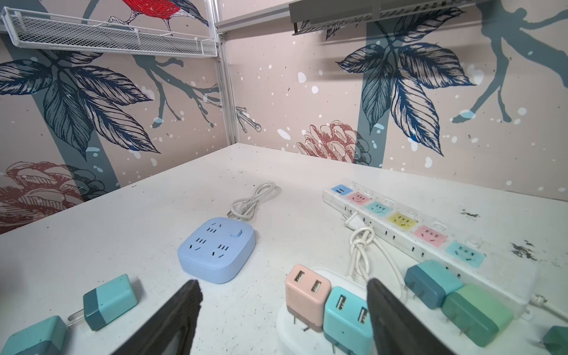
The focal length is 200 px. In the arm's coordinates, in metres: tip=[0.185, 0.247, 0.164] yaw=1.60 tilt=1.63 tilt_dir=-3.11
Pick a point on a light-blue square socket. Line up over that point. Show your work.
Light-blue square socket: at (216, 248)
Going straight down, the gripper lands: below the image
Error right in the image ≈ -0.102 m
Error up in the image ≈ 0.164 m
Image right, in the arm's axes = (cos(yaw), sin(yaw)) = (cos(1.60), sin(1.60)) = (-0.029, 1.000)
Image up, in the arm's axes = (-sin(yaw), cos(yaw)) = (-1.000, -0.029)
Move = error right * image right + error up * image up = -0.102 * (-0.029, 1.000) + 0.164 * (-1.000, -0.029) = (-0.161, -0.107) m
Target = tip + move = (0.185, 0.247) + (-0.161, -0.107) = (0.024, 0.140) m
Distance to move = sqrt((-0.161)^2 + (-0.107)^2) = 0.193 m
Lined up to begin with (within 0.02 m)? 0.193 >= 0.02, so no
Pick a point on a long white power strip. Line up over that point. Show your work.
Long white power strip: at (399, 221)
Going straight down, the gripper lands: below the image
Error right in the image ≈ 0.188 m
Error up in the image ≈ 0.205 m
Image right, in the arm's axes = (cos(yaw), sin(yaw)) = (cos(1.60), sin(1.60)) = (-0.029, 1.000)
Image up, in the arm's axes = (-sin(yaw), cos(yaw)) = (-1.000, -0.029)
Move = error right * image right + error up * image up = 0.188 * (-0.029, 1.000) + 0.205 * (-1.000, -0.029) = (-0.210, 0.182) m
Target = tip + move = (0.185, 0.247) + (-0.210, 0.182) = (-0.025, 0.429) m
Distance to move = sqrt((-0.210)^2 + 0.182^2) = 0.278 m
Lined up to begin with (within 0.02 m)? 0.278 >= 0.02, so no
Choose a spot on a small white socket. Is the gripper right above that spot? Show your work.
Small white socket: at (285, 325)
Going straight down, the gripper lands: below the image
Error right in the image ≈ -0.002 m
Error up in the image ≈ 0.061 m
Image right, in the arm's axes = (cos(yaw), sin(yaw)) = (cos(1.60), sin(1.60)) = (-0.029, 1.000)
Image up, in the arm's axes = (-sin(yaw), cos(yaw)) = (-1.000, -0.029)
Move = error right * image right + error up * image up = -0.002 * (-0.029, 1.000) + 0.061 * (-1.000, -0.029) = (-0.061, -0.004) m
Target = tip + move = (0.185, 0.247) + (-0.061, -0.004) = (0.124, 0.243) m
Distance to move = sqrt((-0.061)^2 + (-0.004)^2) = 0.061 m
Lined up (within 0.02 m)? 0.061 >= 0.02, so no
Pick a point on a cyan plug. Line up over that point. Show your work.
Cyan plug: at (344, 314)
Going straight down, the gripper lands: below the image
Error right in the image ≈ 0.046 m
Error up in the image ≈ 0.040 m
Image right, in the arm's axes = (cos(yaw), sin(yaw)) = (cos(1.60), sin(1.60)) = (-0.029, 1.000)
Image up, in the arm's axes = (-sin(yaw), cos(yaw)) = (-1.000, -0.029)
Move = error right * image right + error up * image up = 0.046 * (-0.029, 1.000) + 0.040 * (-1.000, -0.029) = (-0.041, 0.045) m
Target = tip + move = (0.185, 0.247) + (-0.041, 0.045) = (0.144, 0.292) m
Distance to move = sqrt((-0.041)^2 + 0.045^2) = 0.061 m
Lined up to begin with (within 0.02 m)? 0.061 >= 0.02, so no
